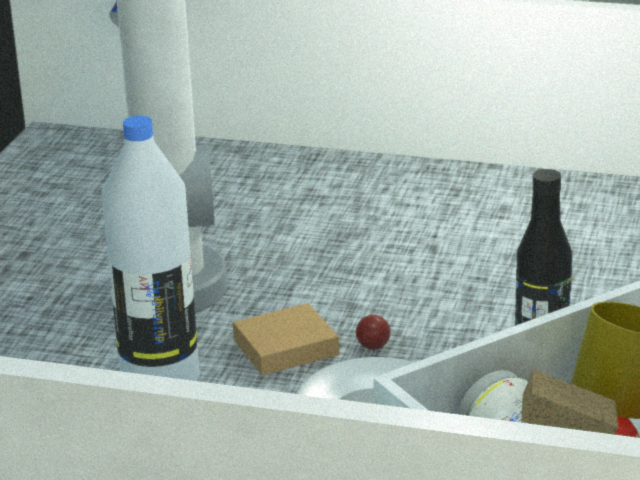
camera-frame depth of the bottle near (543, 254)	1.88 meters
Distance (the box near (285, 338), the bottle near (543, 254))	0.31 meters
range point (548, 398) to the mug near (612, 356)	0.11 meters
